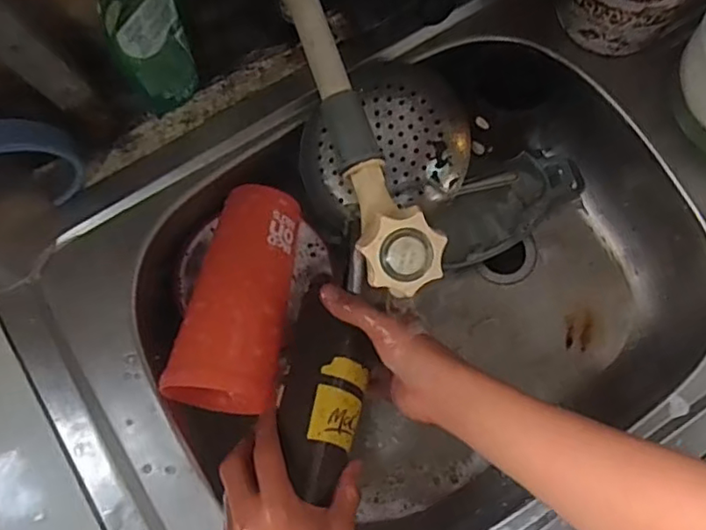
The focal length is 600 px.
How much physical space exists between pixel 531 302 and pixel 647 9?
0.932 feet

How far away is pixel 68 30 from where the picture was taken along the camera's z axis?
47.8 centimetres

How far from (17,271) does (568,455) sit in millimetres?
454

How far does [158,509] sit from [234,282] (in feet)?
0.59

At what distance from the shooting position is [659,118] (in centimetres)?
52.7

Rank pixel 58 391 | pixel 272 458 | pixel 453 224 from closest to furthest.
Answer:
pixel 272 458, pixel 58 391, pixel 453 224

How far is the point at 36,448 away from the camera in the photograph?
48.8cm

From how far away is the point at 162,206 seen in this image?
0.54 m

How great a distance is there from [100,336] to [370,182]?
0.884 ft

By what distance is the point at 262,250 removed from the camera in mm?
512

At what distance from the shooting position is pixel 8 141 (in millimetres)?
447

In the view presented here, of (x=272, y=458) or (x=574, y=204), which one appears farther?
(x=574, y=204)

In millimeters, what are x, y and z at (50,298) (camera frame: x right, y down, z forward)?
(-250, 28, 522)

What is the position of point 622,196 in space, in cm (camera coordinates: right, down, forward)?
(27.3, -7.0, 59.3)

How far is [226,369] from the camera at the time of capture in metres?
0.47

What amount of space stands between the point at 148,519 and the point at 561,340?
1.309 ft

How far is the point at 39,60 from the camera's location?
449 millimetres

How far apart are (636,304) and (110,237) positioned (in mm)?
498

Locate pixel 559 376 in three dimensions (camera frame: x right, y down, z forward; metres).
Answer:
(0.202, 0.110, 0.578)

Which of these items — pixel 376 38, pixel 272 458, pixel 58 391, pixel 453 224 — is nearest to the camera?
pixel 272 458

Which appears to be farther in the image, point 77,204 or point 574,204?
point 574,204

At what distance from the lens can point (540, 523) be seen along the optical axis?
44.8 centimetres

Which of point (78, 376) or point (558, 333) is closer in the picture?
point (78, 376)
